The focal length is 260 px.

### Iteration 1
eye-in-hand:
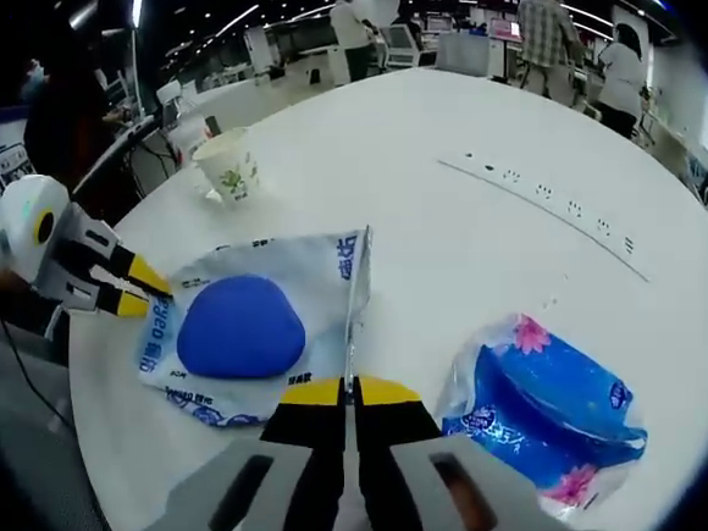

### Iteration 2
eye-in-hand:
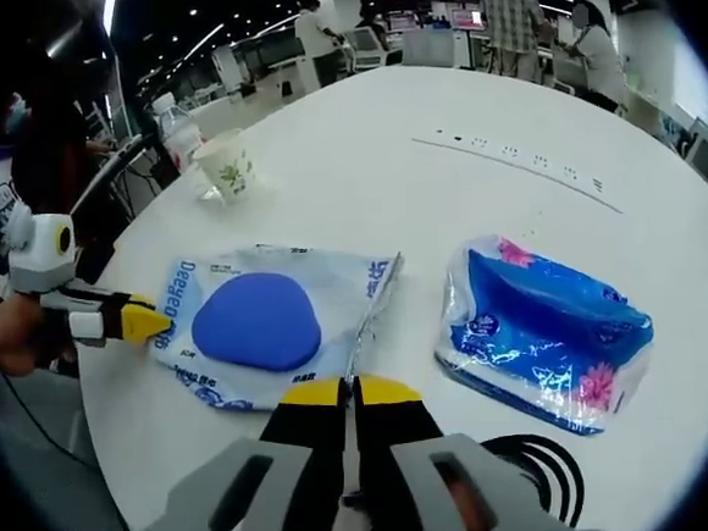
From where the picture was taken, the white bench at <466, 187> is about 229 millimeters away.
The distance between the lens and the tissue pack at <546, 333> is 114 millimeters.
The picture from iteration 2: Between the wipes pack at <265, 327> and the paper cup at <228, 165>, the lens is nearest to the wipes pack.
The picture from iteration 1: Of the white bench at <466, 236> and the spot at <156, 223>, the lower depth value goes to the white bench at <466, 236>.
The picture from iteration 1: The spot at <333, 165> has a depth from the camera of 304 millimeters.
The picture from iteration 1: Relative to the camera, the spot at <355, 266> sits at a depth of 157 millimeters.
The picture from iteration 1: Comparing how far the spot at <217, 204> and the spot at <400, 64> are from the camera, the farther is the spot at <400, 64>.
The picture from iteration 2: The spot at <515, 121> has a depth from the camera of 314 millimeters.
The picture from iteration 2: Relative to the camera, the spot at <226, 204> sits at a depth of 310 millimeters.
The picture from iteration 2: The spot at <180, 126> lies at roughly 254 millimeters from the camera.
